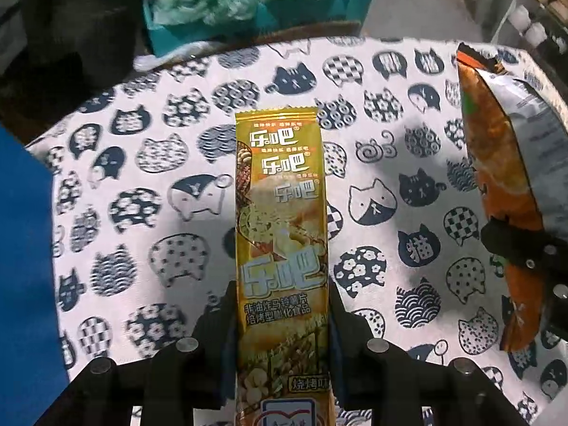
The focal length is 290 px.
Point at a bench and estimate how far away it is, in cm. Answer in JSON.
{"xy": [167, 139], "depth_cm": 22.9}
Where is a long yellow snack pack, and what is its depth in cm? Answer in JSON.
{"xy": [279, 225], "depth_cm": 11.1}
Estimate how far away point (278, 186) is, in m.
0.117
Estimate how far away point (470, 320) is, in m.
0.187
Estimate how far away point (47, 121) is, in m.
0.559
